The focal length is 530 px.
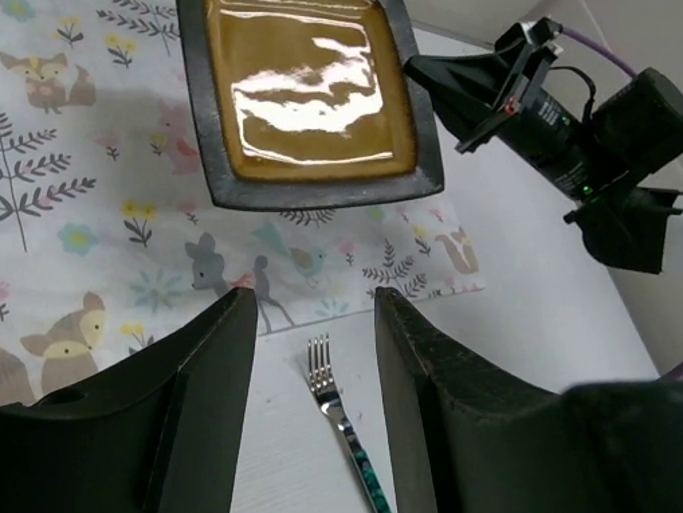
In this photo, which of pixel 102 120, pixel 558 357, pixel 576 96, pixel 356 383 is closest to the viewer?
pixel 102 120

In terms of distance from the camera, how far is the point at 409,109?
1.383 ft

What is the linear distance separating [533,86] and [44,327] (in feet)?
1.347

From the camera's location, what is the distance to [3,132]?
14.61 inches

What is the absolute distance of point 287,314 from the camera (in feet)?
1.483

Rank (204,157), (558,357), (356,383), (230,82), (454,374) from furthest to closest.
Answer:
(558,357), (356,383), (230,82), (204,157), (454,374)

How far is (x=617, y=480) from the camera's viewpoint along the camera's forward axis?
1.22 inches

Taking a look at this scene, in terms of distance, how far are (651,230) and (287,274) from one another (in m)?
0.309

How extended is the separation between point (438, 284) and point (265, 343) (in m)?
0.228

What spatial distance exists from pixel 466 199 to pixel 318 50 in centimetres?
34.9

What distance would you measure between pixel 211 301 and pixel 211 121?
0.148m

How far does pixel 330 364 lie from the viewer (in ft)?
1.490

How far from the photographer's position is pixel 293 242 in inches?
19.16

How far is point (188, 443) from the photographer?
0.272ft

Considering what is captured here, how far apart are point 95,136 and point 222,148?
14.6 cm

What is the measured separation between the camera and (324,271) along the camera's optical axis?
493mm

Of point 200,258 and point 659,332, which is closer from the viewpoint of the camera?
point 200,258

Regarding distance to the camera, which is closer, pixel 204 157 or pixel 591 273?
pixel 204 157

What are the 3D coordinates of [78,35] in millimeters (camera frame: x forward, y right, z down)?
(443, -229, -192)

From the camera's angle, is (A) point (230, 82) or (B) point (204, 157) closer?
(B) point (204, 157)

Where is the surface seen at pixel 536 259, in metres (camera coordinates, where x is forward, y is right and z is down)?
(0.723, 0.266, 0.004)

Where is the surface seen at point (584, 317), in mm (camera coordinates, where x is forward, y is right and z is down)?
(738, 339, 85)

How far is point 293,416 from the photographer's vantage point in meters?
0.417
